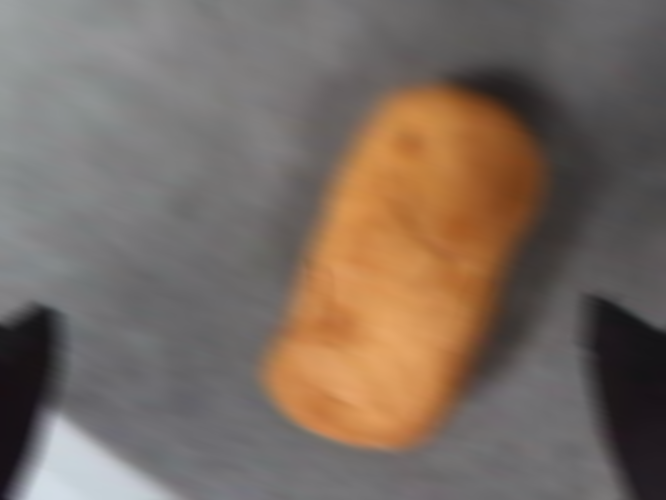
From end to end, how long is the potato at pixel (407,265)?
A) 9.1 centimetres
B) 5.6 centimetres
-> A
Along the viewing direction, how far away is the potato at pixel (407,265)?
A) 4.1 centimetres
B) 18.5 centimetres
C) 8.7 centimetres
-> B
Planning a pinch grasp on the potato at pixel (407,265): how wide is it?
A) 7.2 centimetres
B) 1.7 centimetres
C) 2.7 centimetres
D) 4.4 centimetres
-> D
